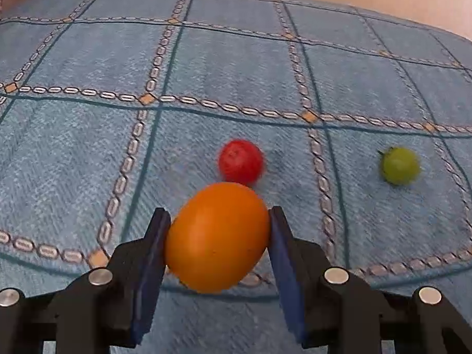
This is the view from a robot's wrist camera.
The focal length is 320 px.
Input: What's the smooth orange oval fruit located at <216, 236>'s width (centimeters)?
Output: 4.1 cm
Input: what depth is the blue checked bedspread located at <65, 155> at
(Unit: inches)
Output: 7.5 in
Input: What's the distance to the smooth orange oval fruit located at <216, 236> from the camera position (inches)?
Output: 3.9 in
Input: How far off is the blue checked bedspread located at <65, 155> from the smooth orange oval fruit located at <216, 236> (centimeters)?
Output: 13.5 cm
